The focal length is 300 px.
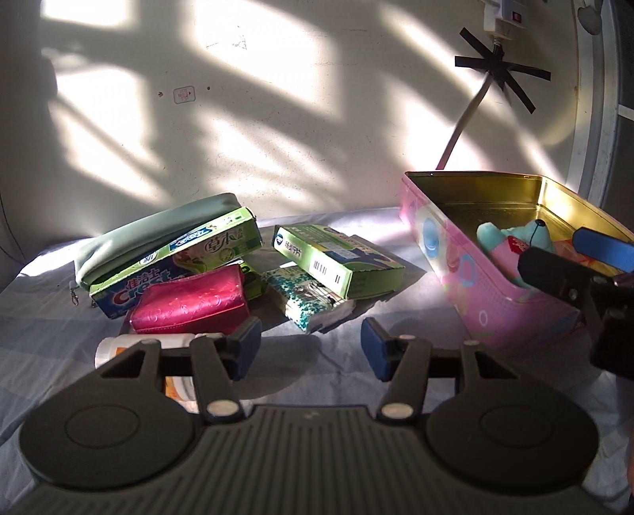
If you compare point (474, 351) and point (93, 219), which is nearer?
point (474, 351)

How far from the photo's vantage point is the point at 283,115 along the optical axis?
0.40m

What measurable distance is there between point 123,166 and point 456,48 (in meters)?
0.57

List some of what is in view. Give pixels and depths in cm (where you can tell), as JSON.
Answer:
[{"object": "taped cable", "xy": [468, 119]}, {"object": "green boxes", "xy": [337, 258], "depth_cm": 26.1}, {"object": "pink gold-lined rectangular tin", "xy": [468, 269], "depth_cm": 22.9}, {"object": "red heart", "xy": [515, 245], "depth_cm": 23.8}, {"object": "sunlit wall", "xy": [277, 131], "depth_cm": 40.8}]

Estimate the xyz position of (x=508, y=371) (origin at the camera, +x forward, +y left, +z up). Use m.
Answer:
(0.070, -0.061, -0.036)

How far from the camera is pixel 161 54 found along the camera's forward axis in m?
0.32

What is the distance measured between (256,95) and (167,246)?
0.25 meters

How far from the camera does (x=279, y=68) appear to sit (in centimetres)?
35.7

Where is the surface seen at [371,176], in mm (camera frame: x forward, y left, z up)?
(455, -99, 124)

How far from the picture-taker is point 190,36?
314mm

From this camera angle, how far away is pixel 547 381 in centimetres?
16.6

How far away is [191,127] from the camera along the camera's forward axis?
39.3 centimetres

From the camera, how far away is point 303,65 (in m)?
0.36

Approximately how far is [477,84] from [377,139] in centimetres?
20.6

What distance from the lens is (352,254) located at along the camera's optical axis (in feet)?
0.91

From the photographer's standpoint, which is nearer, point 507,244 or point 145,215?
point 507,244

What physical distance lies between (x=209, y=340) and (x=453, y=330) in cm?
21.6

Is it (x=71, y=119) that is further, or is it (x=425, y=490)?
(x=71, y=119)
